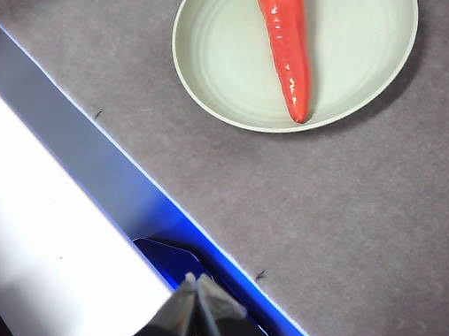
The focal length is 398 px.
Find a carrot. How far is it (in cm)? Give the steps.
Location: (289, 53)
Edges: (273, 62), (308, 59)
Apparent size = √((308 − 273)² + (62 − 59)²) = 35 px
Physical size ≈ 2.8 cm
Depth = focal length × physical size ÷ apparent size = 398 × 2.8 ÷ 35 = 31.8 cm
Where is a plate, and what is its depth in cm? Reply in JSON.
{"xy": [217, 72], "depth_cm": 36.4}
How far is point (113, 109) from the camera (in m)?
0.381
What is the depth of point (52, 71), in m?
0.410
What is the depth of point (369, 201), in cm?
30.5
